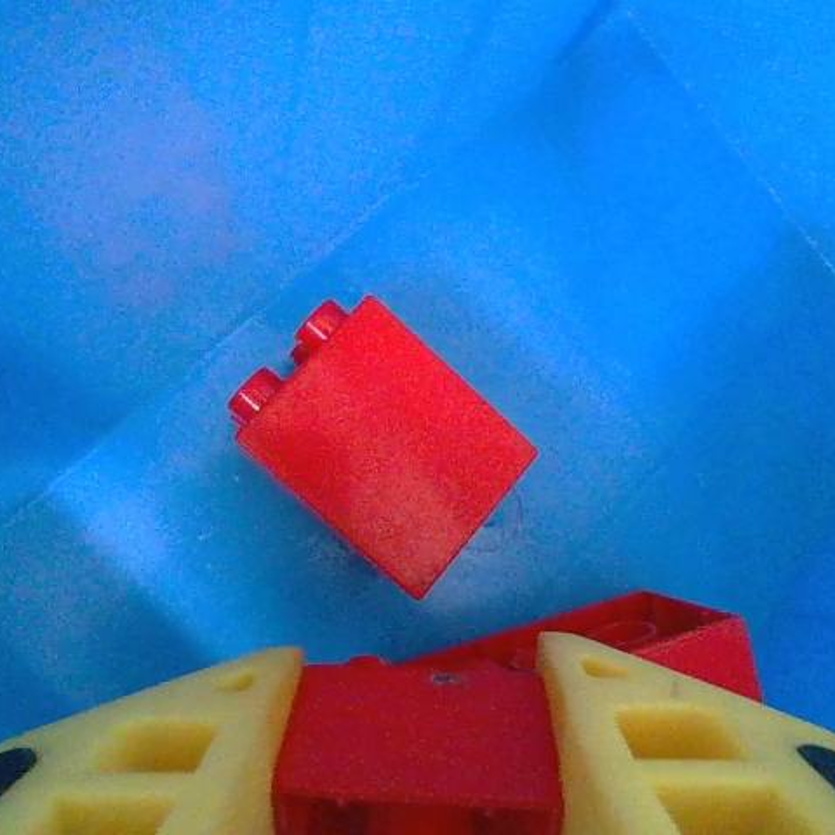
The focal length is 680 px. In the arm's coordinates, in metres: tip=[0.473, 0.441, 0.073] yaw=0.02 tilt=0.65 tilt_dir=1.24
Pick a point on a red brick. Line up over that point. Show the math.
Red brick: at (414, 766)
Going straight down, the gripper lands at: (415, 675)
Error right in the picture ~ -0.007 m
Error up in the picture ~ -0.003 m
Picture right, in the arm's axes = (cos(yaw), sin(yaw)) = (cos(0.02), sin(0.02)) = (1.000, 0.020)
Picture up, in the arm's axes = (-sin(yaw), cos(yaw)) = (-0.020, 1.000)
Move = error right * picture right + error up * picture up = -0.007 * (1.000, 0.020) + (-0.003) * (-0.020, 1.000) = (-0.007, -0.003) m
Target = tip + move = (0.473, 0.441) + (-0.007, -0.003) = (0.466, 0.438) m
Distance to move = sqrt((-0.007)**2 + (-0.003)**2) = 0.008 m
Lined up before moving (within 0.02 m)? 0.008 < 0.02, so yes
